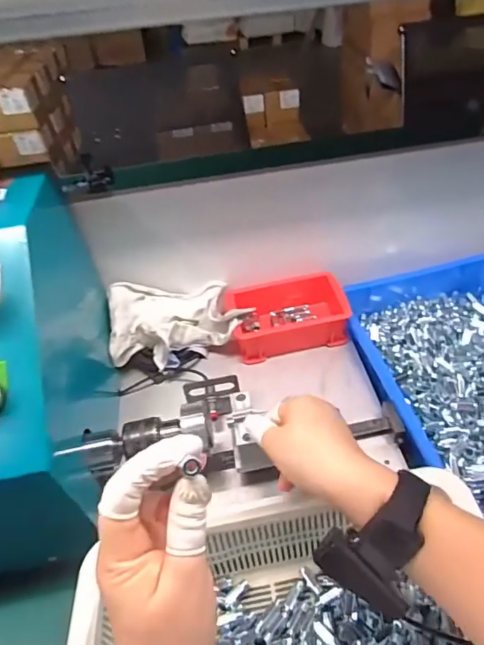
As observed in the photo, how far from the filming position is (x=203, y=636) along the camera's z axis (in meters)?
0.26

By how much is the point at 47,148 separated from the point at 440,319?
195.5cm

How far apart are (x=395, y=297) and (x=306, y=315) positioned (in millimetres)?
136

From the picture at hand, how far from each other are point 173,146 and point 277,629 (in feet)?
7.32

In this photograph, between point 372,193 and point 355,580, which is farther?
point 372,193

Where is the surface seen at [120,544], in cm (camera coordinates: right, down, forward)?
(-6.2, 11.6, 25.5)

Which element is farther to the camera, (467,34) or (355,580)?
(467,34)

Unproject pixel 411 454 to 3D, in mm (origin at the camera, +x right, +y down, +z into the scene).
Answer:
(178, 136, 474)

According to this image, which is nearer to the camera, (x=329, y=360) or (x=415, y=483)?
(x=415, y=483)

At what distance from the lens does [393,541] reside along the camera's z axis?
0.31m

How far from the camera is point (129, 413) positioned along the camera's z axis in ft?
1.94

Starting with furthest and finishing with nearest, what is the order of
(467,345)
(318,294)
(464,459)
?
(318,294)
(467,345)
(464,459)

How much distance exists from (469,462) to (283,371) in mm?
238

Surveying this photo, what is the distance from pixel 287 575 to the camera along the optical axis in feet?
1.43

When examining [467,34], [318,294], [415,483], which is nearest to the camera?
[415,483]

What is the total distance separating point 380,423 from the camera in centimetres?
50.4

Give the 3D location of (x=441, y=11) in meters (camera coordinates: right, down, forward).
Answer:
(0.909, -1.402, 2.024)

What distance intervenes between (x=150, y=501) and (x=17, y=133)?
2.10m

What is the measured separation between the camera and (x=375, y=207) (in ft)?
2.24

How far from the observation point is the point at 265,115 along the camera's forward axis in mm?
2518

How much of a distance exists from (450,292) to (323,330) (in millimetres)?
215

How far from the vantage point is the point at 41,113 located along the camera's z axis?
6.630 ft

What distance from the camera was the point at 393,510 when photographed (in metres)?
0.31
